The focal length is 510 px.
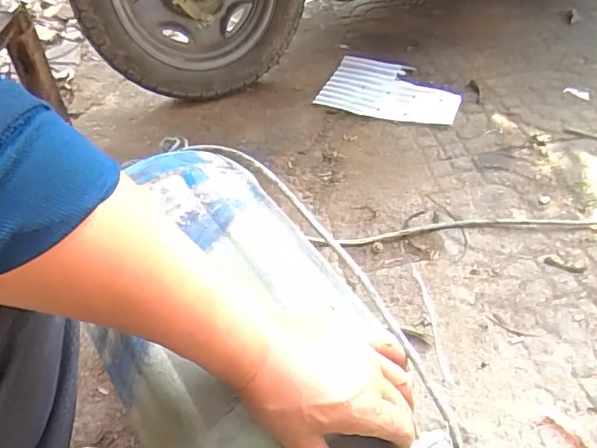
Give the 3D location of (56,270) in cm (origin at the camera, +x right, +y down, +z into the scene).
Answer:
(-12.2, 2.3, 25.6)

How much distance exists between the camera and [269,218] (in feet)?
1.709

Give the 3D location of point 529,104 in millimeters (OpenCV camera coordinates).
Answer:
(469, -244, 1032)

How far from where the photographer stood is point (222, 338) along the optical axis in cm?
31.0

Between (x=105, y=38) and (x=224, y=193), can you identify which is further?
(x=105, y=38)

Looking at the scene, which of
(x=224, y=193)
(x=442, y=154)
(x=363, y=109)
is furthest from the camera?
(x=363, y=109)

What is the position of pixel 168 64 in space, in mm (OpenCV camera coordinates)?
(-271, -332, 1059)

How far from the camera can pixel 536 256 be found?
0.785 meters

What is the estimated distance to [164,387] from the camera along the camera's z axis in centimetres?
42.6

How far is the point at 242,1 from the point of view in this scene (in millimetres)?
1070

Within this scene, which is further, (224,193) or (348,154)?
(348,154)

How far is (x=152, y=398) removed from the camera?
438 millimetres

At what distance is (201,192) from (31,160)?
0.951 feet

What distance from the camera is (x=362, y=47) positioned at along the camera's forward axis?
1253mm

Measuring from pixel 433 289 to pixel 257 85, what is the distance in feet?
2.079

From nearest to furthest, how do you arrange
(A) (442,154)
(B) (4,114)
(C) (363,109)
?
(B) (4,114), (A) (442,154), (C) (363,109)

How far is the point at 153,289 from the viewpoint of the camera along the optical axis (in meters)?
0.280

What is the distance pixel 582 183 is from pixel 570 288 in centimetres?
23.3

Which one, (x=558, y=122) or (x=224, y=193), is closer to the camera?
(x=224, y=193)

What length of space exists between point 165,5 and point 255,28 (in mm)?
186

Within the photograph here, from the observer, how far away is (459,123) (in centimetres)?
101.1

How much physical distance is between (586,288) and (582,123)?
1.337 ft

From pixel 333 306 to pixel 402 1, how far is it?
3.935ft
